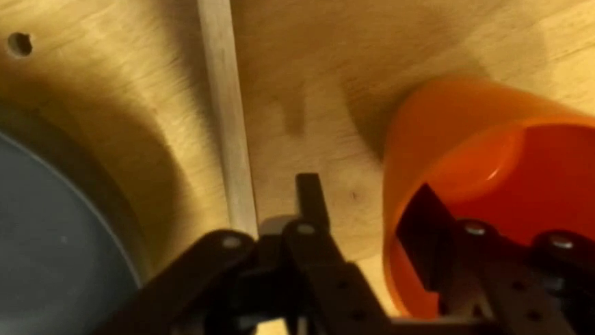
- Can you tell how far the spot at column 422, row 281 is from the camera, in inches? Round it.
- About 6 in.
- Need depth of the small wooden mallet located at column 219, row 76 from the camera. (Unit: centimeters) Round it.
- About 20 cm.
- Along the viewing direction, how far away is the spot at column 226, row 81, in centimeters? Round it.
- About 20 cm.
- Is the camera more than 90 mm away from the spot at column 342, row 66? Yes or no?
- Yes.
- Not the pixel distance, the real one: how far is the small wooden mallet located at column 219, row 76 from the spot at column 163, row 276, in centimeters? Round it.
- About 11 cm.
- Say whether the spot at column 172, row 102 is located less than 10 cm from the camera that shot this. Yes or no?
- No.
